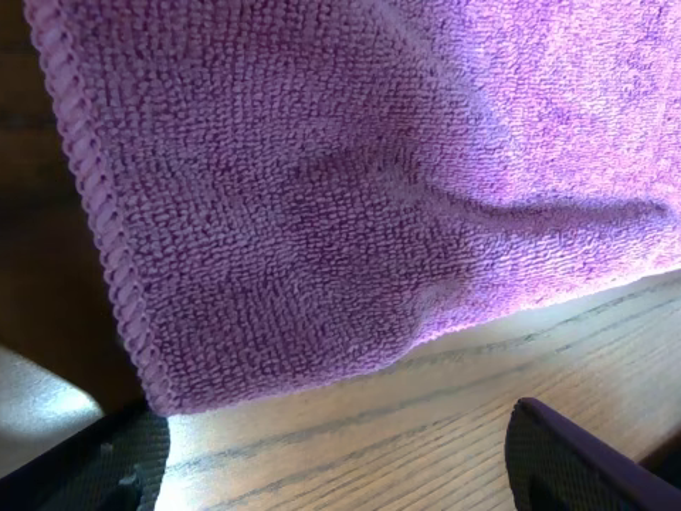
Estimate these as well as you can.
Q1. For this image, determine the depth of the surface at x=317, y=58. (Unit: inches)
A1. Maybe 3.4 inches.

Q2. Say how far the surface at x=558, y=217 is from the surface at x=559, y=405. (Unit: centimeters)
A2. 8.7 centimeters

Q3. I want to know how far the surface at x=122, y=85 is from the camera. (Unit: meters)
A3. The surface at x=122, y=85 sits about 0.071 meters away.

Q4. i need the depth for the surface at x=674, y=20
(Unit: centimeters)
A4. That's 14.6 centimeters.

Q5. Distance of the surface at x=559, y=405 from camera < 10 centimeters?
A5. No.

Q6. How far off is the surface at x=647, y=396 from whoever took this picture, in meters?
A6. Its depth is about 0.226 meters.

